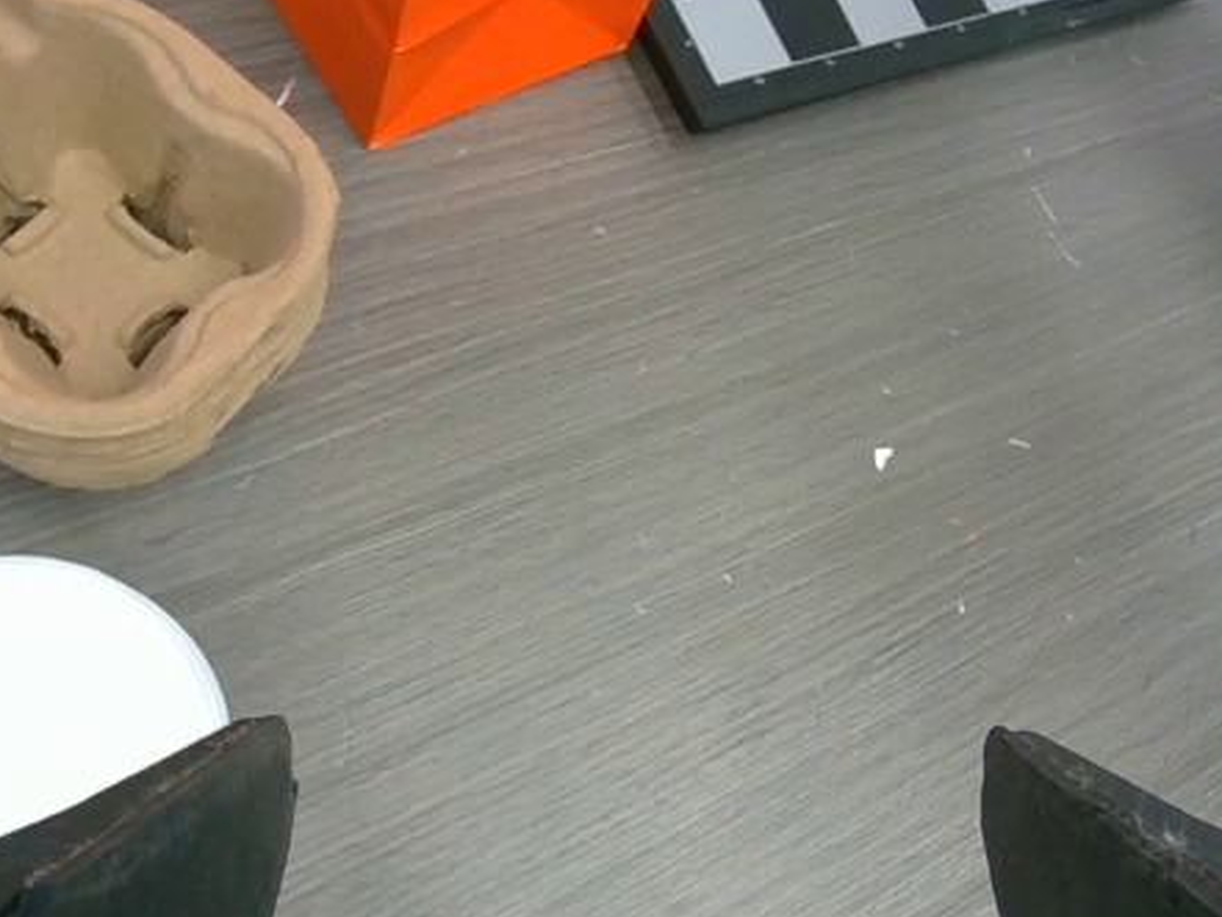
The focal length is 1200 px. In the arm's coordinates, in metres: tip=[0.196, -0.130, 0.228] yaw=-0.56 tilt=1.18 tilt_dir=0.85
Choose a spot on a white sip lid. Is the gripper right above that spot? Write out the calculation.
White sip lid: pixel (4, 682)
Where the gripper would land: (367, 856)
Offset right in the image ≈ -0.092 m
Offset up in the image ≈ 0.031 m
Image right, in the arm's axes = (cos(yaw), sin(yaw)) = (cos(-0.56), sin(-0.56)) = (0.847, -0.531)
Image up, in the arm's axes = (-sin(yaw), cos(yaw)) = (0.531, 0.847)
Move = offset right · image right + offset up · image up = -0.092 · (0.847, -0.531) + 0.031 · (0.531, 0.847) = (-0.061, 0.075) m
New position = tip + move = (0.196, -0.130) + (-0.061, 0.075) = (0.135, -0.055) m
Distance to move = √((-0.061)² + 0.075²) = 0.097 m
Lined up (within 0.02 m)? 0.097 ≥ 0.02, so no
